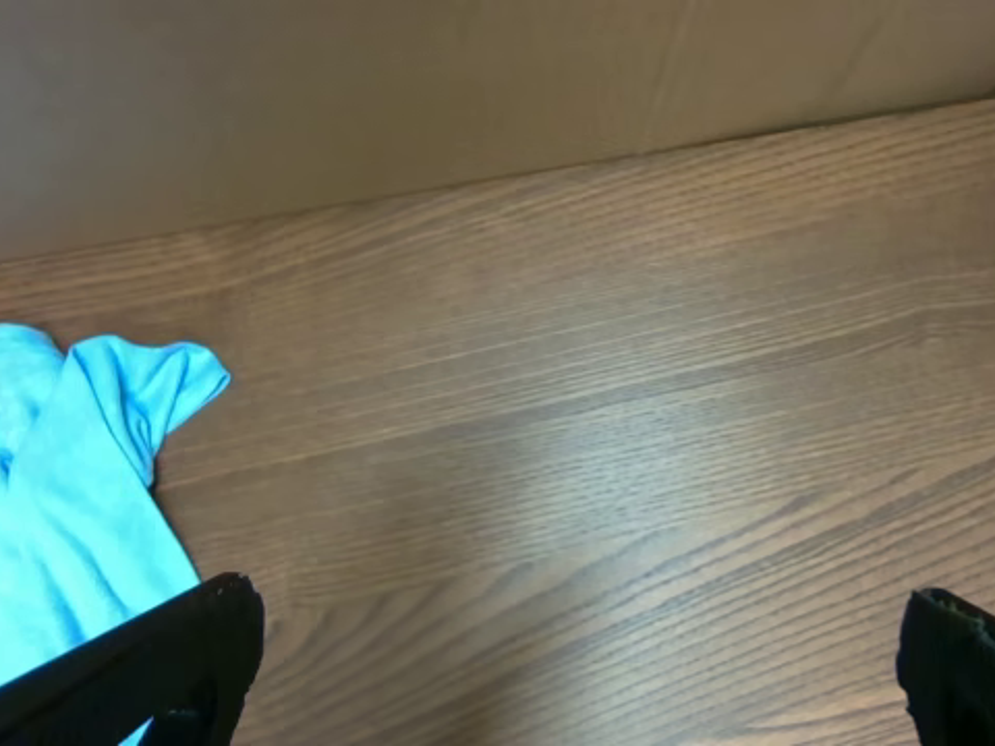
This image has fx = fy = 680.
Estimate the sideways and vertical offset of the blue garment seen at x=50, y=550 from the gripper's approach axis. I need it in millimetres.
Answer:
291mm to the left; 174mm down
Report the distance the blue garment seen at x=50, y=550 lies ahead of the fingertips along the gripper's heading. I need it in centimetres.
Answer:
21.3cm
